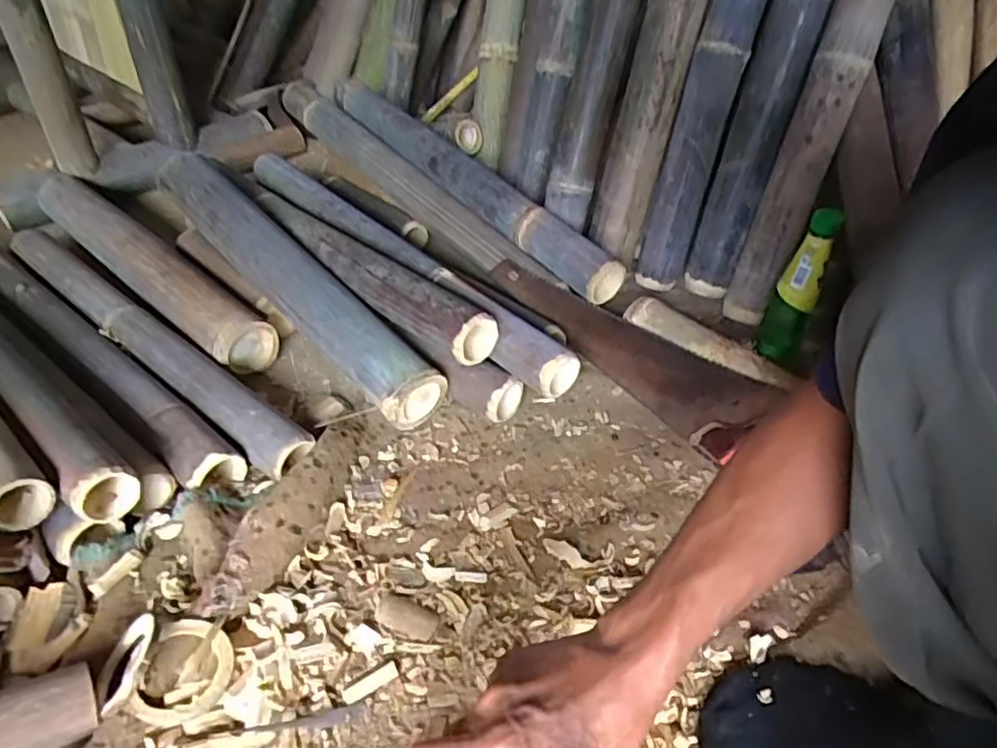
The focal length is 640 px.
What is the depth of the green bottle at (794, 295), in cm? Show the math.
Edges: (831, 207), (769, 360)
Physical span ≈ 19.2 cm
Span in the image = √((831 - 769)² + (360 - 207)²) = 165 px
Distance from the camera = focal length · physical span / span in the image = 640 · 19.2 / 165 = 74.5 cm
